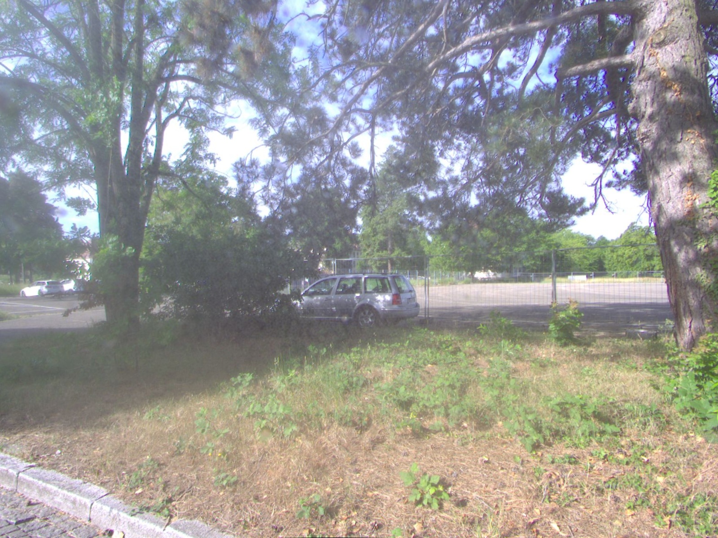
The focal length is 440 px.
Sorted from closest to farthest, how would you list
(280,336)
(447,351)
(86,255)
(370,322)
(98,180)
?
(86,255)
(447,351)
(98,180)
(280,336)
(370,322)

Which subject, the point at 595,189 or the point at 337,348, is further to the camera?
the point at 595,189

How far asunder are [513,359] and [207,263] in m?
5.15

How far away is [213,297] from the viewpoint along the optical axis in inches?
345

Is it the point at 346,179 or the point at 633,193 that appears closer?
the point at 346,179

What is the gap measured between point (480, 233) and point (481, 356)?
20.6ft

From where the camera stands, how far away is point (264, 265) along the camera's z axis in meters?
9.17

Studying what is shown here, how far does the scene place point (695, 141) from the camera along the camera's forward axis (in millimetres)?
5039

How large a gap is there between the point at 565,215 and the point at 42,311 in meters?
21.8

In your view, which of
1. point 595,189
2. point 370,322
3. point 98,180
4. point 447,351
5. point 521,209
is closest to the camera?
point 447,351

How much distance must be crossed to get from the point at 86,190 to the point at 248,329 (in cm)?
419

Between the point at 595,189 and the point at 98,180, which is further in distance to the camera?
the point at 595,189

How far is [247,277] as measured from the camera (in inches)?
316

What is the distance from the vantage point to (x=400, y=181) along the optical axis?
11829 mm

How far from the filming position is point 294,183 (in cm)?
959

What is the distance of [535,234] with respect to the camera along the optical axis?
1268cm

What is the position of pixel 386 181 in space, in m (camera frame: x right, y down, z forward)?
(0.69, -2.15, 11.36)

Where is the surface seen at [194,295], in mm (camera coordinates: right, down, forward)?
(-3088, 475, 8067)

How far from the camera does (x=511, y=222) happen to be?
41.5 feet

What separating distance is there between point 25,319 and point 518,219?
17.5 m

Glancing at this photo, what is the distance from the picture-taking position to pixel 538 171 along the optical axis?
31.8ft

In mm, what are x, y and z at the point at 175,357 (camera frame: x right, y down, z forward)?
(-3139, 1447, 7328)

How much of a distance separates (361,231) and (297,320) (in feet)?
8.63
